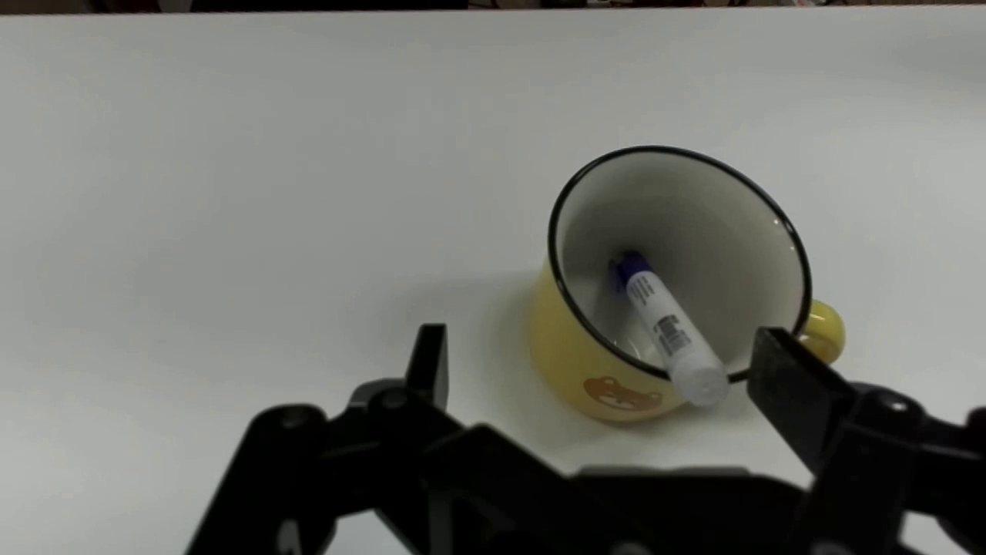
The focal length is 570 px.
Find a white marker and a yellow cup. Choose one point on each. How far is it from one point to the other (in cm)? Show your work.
White marker: at (696, 371), depth ≈ 15.9 cm
Yellow cup: at (659, 201), depth ≈ 24.5 cm
Difference across the image ≈ 6.1 cm
Depth difference = 24.5 - 15.9 = 8.6 cm
Distance = √(difference across the image² + depth difference²) = √(6.1² + 8.6²) = 10.5 cm
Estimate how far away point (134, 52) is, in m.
0.325
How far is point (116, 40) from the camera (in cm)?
32.7
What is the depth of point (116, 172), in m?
0.290
